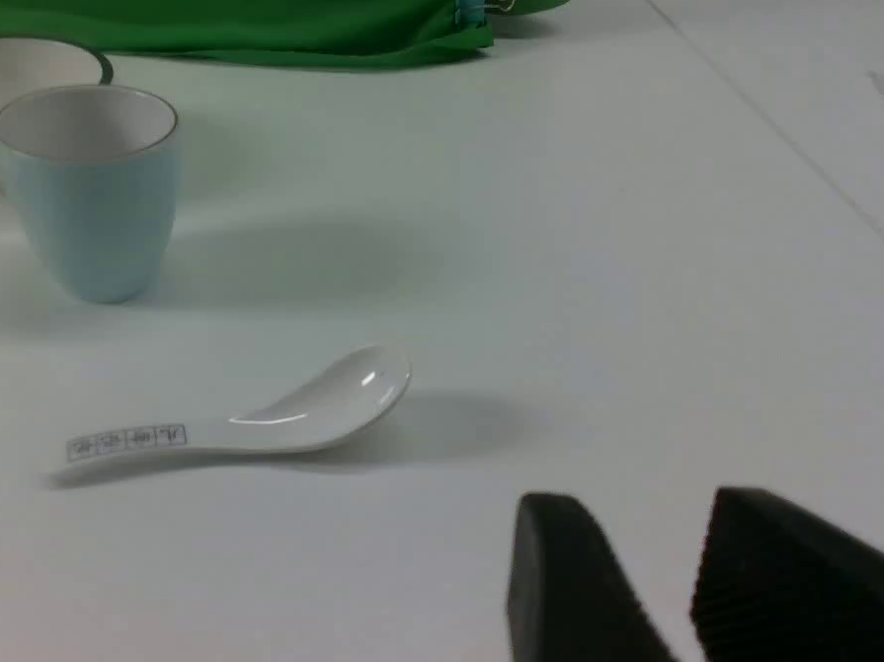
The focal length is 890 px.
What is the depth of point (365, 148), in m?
0.517
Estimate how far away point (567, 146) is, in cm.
52.8
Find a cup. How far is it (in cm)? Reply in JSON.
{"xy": [85, 135], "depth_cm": 38.6}
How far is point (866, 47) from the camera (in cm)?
67.6
